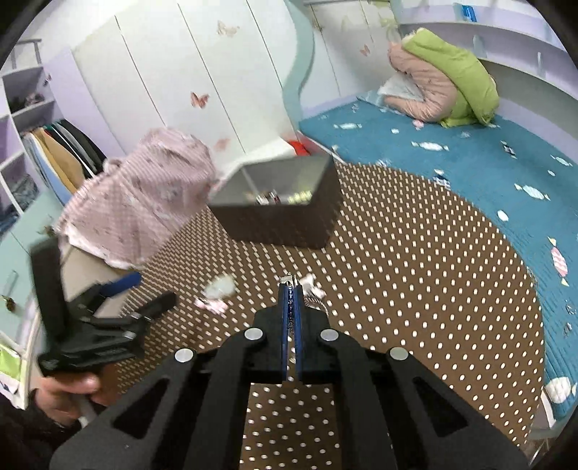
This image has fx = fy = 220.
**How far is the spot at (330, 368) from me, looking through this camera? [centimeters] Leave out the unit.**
6.5

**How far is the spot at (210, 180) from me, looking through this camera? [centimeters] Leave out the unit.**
118.4

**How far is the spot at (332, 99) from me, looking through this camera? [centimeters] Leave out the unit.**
136.2

